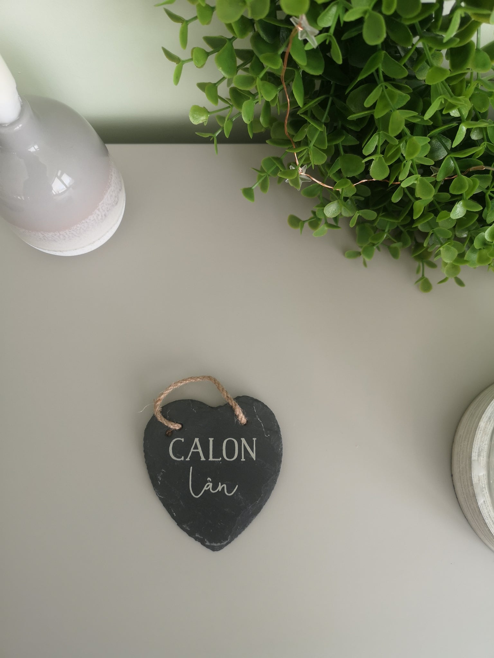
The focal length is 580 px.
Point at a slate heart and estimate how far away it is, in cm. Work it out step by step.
Pixel: (214, 466)
Edges: (203, 545), (223, 404)
Apparent size = sqrt((223 - 203)**2 + (545 - 404)**2) = 142 px
Physical size ~ 9.6 cm
Distance = focal length * physical size / apparent size = 580 * 9.6 / 142 = 39.2 cm
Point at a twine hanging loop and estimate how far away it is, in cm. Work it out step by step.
Pixel: (189, 381)
Edges: (154, 404), (232, 398)
Apparent size = sqrt((232 - 154)**2 + (404 - 398)**2) = 78 px
Physical size ~ 5.4 cm
Distance = focal length * physical size / apparent size = 580 * 5.4 / 78 = 40.2 cm
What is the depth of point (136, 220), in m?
0.46
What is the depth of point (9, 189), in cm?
35.4
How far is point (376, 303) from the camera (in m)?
0.44
